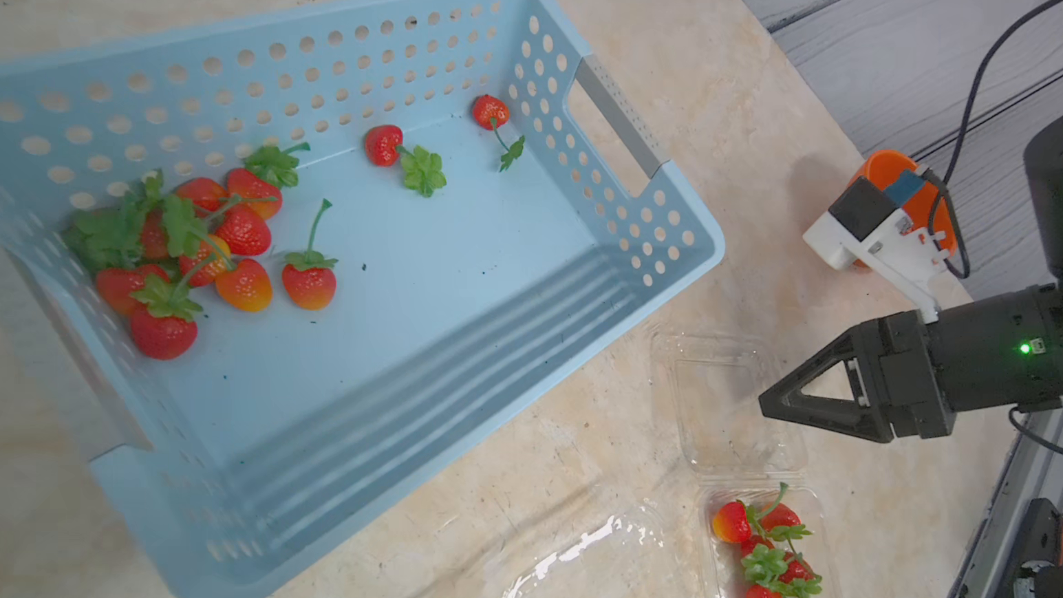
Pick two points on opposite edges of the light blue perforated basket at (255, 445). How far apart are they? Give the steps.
Actual span: about 29.1 cm
Edge pixels: (35, 376), (563, 16)
Apparent span = sqrt((563 - 35)^2 + (376 - 16)^2) = 639 px
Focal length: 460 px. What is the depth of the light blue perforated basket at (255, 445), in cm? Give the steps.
Distance = focal length * actual span / apparent span = 460 * 29.1 / 639 = 20.9 cm
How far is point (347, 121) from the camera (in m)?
0.28
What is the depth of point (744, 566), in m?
0.30
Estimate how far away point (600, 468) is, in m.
0.29
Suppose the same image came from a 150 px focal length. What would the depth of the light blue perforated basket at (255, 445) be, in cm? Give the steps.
Distance = focal length * actual span / apparent span = 150 * 29.1 / 639 = 6.8 cm
